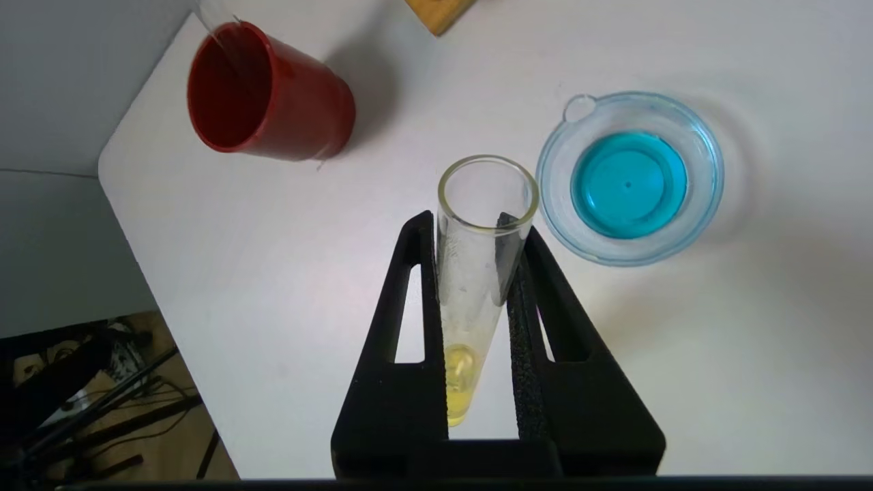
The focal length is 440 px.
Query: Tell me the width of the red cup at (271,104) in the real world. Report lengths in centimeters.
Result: 7.6
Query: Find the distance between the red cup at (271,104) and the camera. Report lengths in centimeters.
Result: 26.1
